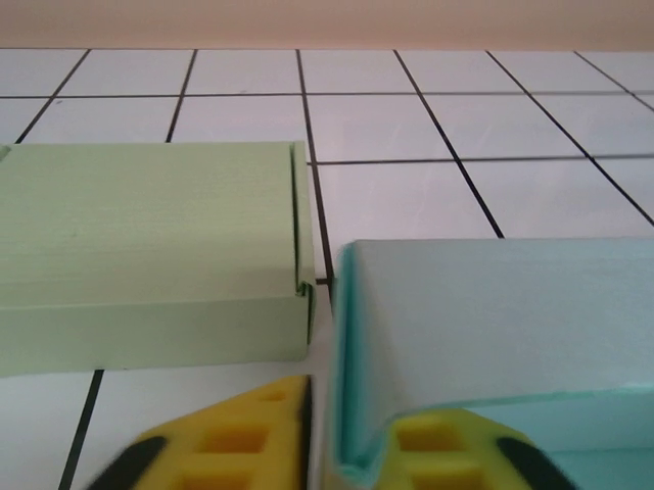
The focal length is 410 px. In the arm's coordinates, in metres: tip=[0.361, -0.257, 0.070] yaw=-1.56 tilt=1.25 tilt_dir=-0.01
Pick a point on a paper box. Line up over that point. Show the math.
Paper box: pixel (527, 334)
Spot straight below the gripper: (318, 477)
Gap right in the image ≈ 0.047 m
Gap up in the image ≈ 0.011 m
Image right, in the arm's axes = (cos(yaw), sin(yaw)) = (cos(-1.56), sin(-1.56)) = (0.011, -1.000)
Image up, in the arm's axes = (-sin(yaw), cos(yaw)) = (1.000, 0.011)
Move = gap right × image right + gap up × image up = 0.047 × (0.011, -1.000) + 0.011 × (1.000, 0.011) = (0.012, -0.047) m
New position = tip + move = (0.361, -0.257) + (0.012, -0.047) = (0.373, -0.304) m
Distance to move = √(0.012² + (-0.047)²) = 0.049 m
Already lined up (within 0.02 m)? 0.049 ≥ 0.02, so no
